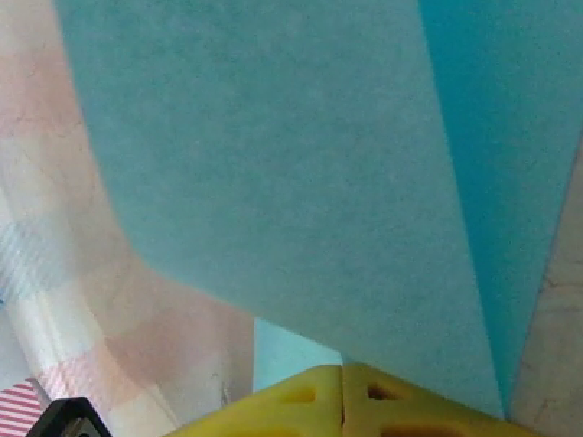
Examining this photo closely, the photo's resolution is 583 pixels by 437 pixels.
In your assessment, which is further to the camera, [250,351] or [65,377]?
[65,377]

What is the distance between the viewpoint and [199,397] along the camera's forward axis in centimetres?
17.1

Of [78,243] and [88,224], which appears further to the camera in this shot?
[78,243]

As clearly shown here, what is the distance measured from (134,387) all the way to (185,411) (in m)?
0.06

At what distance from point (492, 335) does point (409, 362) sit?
0.66 inches

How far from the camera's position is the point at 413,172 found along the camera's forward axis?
6.6cm

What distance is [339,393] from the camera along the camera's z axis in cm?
8.1

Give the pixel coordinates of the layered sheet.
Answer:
[269,81]

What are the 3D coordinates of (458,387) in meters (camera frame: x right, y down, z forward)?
(0.022, 0.023, 0.076)

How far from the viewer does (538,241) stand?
0.188ft

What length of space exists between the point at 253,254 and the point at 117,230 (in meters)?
0.10

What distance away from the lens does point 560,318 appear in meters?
0.06

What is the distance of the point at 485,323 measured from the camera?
6.7 centimetres

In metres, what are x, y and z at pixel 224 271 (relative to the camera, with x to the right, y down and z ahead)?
(-0.012, 0.010, 0.105)

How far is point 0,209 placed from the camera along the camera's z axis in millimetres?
376

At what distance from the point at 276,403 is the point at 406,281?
0.03m

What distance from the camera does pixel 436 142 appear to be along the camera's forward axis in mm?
63

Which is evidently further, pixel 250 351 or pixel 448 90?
pixel 250 351
